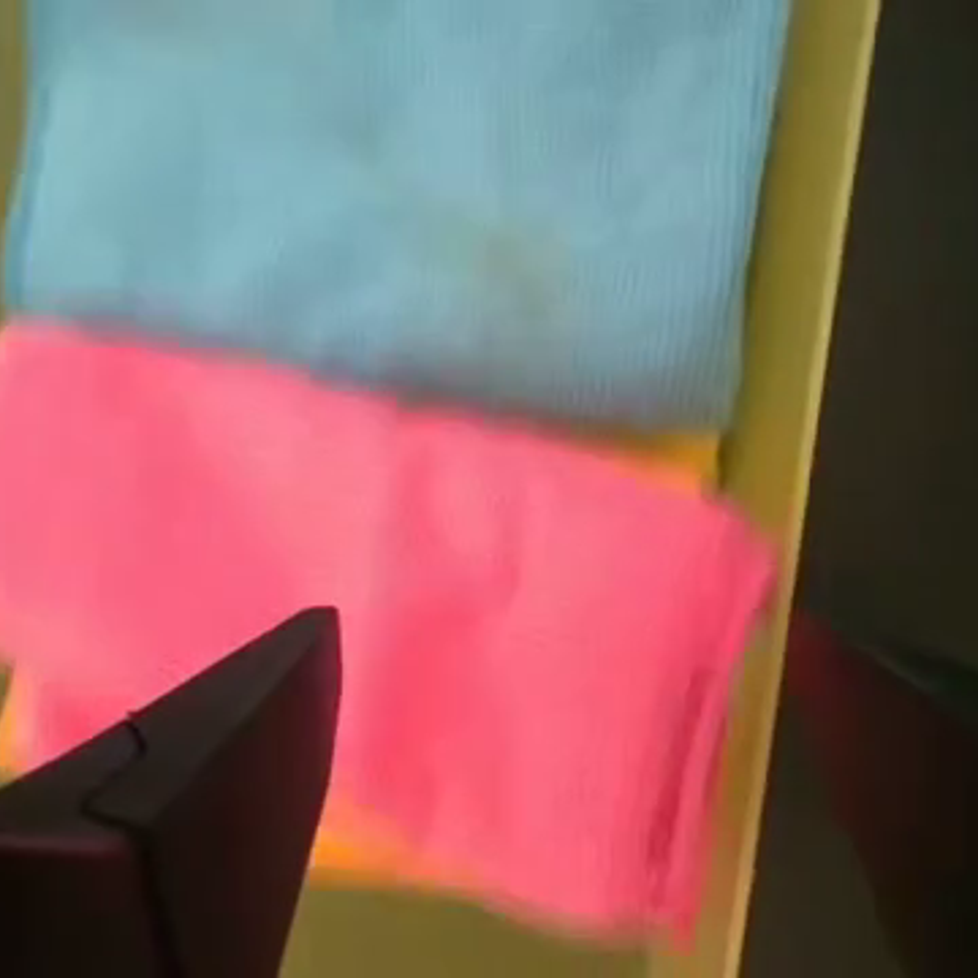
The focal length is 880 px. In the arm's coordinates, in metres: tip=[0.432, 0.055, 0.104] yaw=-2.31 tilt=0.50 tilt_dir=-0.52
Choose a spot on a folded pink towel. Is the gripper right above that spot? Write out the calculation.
Folded pink towel: at (430, 599)
Where the gripper would land: (587, 638)
Error right in the picture ≈ -0.027 m
Error up in the picture ≈ 0.008 m
Picture right, in the arm's axes = (cos(yaw), sin(yaw)) = (cos(-2.31), sin(-2.31)) = (-0.674, -0.739)
Picture up, in the arm's axes = (-sin(yaw), cos(yaw)) = (0.739, -0.674)
Move = error right × picture right + error up × picture up = -0.027 × (-0.674, -0.739) + 0.008 × (0.739, -0.674) = (0.024, 0.015) m
Goal = tip + move = (0.432, 0.055) + (0.024, 0.015) = (0.456, 0.070) m
Distance to move = √(0.024² + 0.015²) = 0.028 m
Lined up (within 0.02 m)? 0.028 ≥ 0.02, so no
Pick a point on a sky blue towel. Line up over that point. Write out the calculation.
Sky blue towel: at (403, 188)
Where the gripper would land: (587, 638)
Error right in the picture ≈ -0.033 m
Error up in the picture ≈ 0.087 m
Picture right, in the arm's axes = (cos(yaw), sin(yaw)) = (cos(-2.31), sin(-2.31)) = (-0.674, -0.739)
Picture up, in the arm's axes = (-sin(yaw), cos(yaw)) = (0.739, -0.674)
Move = error right × picture right + error up × picture up = -0.033 × (-0.674, -0.739) + 0.087 × (0.739, -0.674) = (0.087, -0.034) m
Goal = tip + move = (0.432, 0.055) + (0.087, -0.034) = (0.519, 0.021) m
Distance to move = √(0.087² + (-0.034)²) = 0.093 m
Lined up before moving (within 0.02 m)? 0.093 ≥ 0.02, so no
